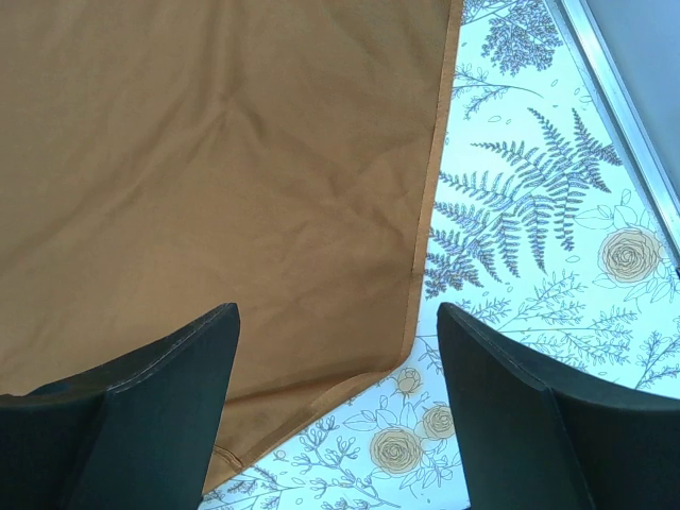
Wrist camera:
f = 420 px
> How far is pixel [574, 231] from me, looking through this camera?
28.2 cm
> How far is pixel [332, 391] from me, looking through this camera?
31.4 cm
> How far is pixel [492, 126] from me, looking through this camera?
28.0 cm
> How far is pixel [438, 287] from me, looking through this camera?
29.7 cm
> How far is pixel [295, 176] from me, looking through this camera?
29.8 cm
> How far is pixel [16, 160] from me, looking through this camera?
32.0 cm
